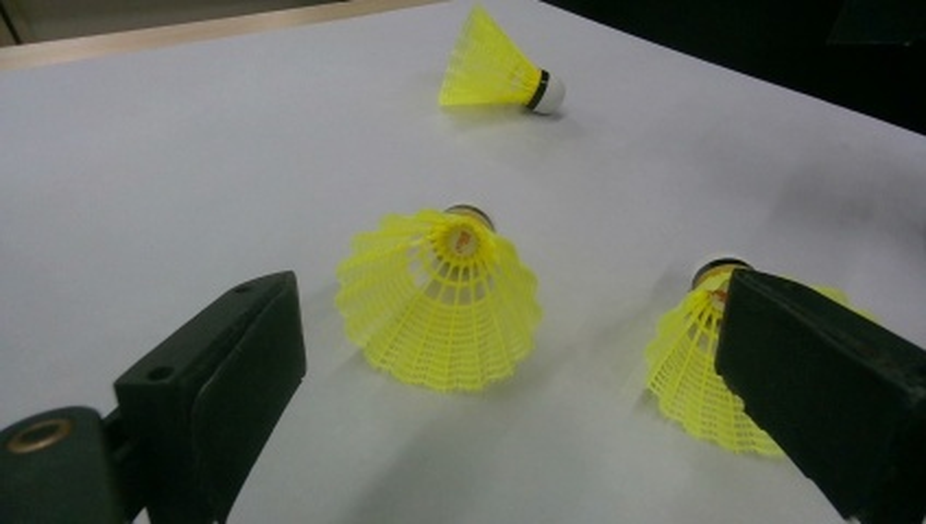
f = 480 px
the yellow shuttlecock near (435, 300) grip opening ... 64 mm
